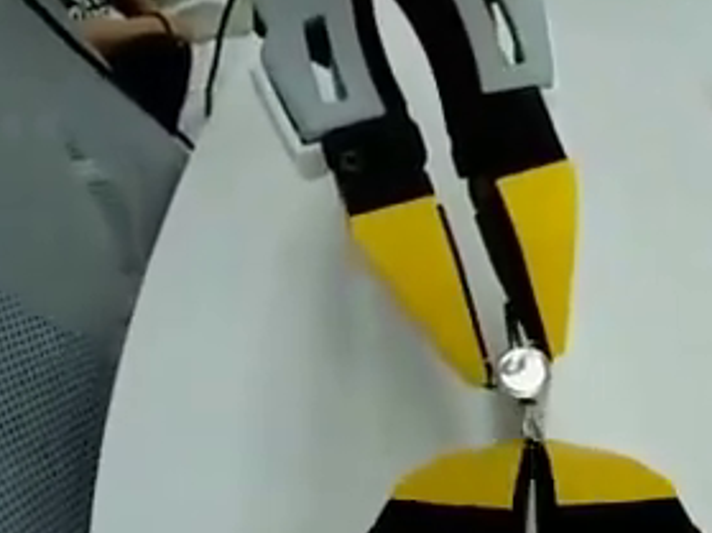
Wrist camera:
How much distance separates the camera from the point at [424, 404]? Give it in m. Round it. Approximately 0.19 meters.
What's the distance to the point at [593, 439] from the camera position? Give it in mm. I'd estimate 164 millimeters.
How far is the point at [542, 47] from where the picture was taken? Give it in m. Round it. It's roughly 0.13 meters from the lens.
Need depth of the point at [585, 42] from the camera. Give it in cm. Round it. About 32 centimeters.
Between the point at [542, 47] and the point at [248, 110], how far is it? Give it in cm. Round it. It comes to 24 centimeters.
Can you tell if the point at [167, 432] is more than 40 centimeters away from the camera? no
